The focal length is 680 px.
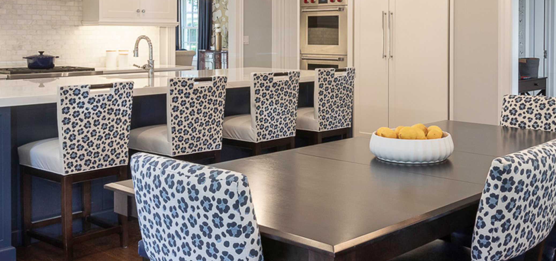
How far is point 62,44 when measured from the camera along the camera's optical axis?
7006 millimetres

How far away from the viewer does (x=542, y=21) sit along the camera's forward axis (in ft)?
27.0

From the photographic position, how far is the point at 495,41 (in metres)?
5.75

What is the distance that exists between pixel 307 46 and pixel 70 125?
4.17 m

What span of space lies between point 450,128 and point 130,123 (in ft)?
5.85

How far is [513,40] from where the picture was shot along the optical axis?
18.7 ft

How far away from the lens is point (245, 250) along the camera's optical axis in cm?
160

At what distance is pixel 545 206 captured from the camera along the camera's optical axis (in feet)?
6.46

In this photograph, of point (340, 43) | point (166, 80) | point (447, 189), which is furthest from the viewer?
point (340, 43)

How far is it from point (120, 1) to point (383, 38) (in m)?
2.67

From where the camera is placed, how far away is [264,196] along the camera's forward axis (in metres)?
2.09

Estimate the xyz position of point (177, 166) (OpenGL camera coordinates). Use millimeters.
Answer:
(-244, -87, -1693)

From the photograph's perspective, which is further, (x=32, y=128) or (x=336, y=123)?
(x=336, y=123)

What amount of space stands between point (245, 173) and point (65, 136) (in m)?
1.51

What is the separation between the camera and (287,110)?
472cm

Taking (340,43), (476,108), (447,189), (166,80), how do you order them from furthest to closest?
(340,43) → (476,108) → (166,80) → (447,189)

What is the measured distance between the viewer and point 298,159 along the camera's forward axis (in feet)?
8.92

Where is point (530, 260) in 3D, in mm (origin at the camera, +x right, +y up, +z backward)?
(820, -424, -2169)

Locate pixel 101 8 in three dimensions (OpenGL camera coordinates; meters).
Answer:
(-1.73, 1.19, -6.83)

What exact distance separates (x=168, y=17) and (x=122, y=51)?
2.00ft

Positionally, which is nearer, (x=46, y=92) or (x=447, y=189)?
(x=447, y=189)

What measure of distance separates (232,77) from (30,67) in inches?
92.9

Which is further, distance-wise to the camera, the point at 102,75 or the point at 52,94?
the point at 102,75
